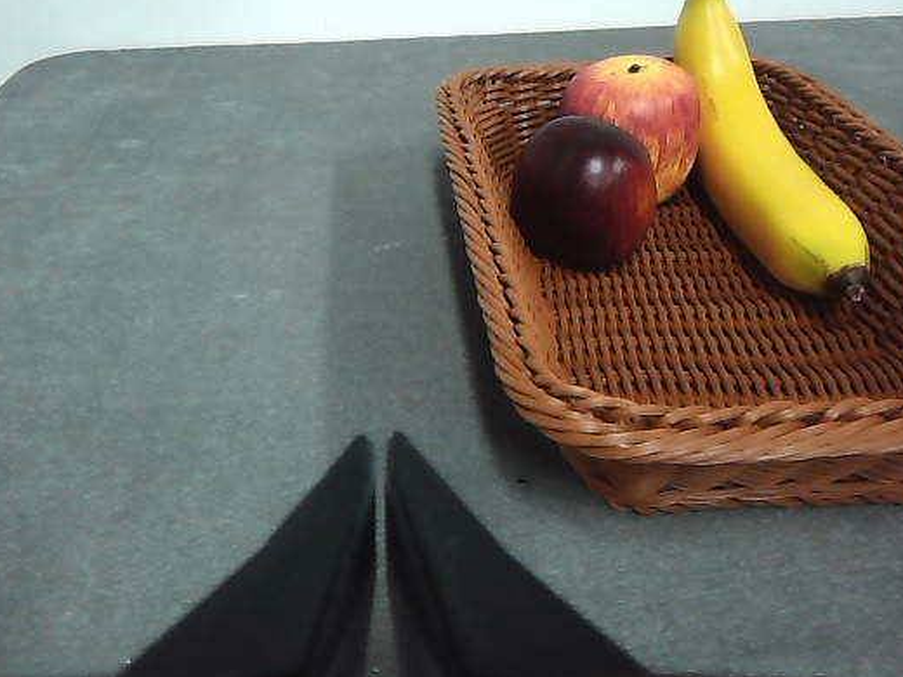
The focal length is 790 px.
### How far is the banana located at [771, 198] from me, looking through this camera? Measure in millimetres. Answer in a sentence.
The distance between the lens and the banana located at [771, 198] is 335 millimetres.

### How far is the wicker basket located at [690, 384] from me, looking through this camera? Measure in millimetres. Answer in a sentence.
The distance between the lens and the wicker basket located at [690, 384] is 293 millimetres.

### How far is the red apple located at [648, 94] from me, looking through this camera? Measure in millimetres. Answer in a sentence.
The distance between the lens and the red apple located at [648, 94] is 365 millimetres.

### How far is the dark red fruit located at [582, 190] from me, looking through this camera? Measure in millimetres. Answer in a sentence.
The distance between the lens and the dark red fruit located at [582, 190] is 330 millimetres.

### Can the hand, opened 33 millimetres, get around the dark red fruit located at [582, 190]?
No

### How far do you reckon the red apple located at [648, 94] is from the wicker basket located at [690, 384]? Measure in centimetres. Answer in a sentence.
The real-world distance between the red apple located at [648, 94] and the wicker basket located at [690, 384] is approximately 14 centimetres.

